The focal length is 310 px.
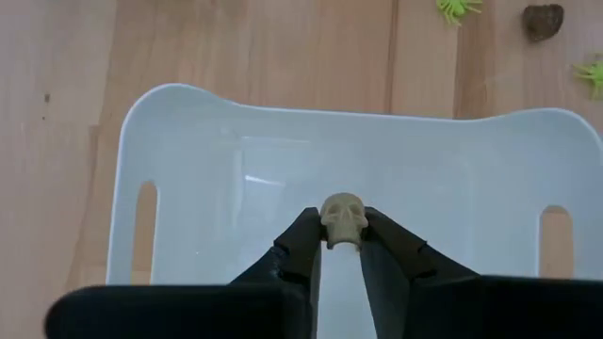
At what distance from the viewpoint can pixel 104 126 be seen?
0.201 metres

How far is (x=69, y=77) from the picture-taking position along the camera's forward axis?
0.202 m

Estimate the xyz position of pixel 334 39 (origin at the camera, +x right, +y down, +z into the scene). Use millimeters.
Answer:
(20, -91, 207)

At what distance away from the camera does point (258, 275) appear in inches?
2.40

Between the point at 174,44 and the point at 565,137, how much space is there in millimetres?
271

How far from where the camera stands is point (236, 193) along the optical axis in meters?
0.200

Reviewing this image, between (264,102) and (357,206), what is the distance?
0.419 ft

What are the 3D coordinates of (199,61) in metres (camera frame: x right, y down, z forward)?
(-0.071, -0.075, 0.205)

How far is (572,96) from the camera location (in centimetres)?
20.8

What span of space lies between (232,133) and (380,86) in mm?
104

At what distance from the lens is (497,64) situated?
0.684ft

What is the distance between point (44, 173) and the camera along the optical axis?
0.651 feet

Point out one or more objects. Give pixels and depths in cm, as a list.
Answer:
- pale tan skull trinket (341, 217): 9.4 cm
- white tray (203, 188): 20.0 cm

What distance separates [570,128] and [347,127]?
15.0 centimetres

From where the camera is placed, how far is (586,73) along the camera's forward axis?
0.686ft
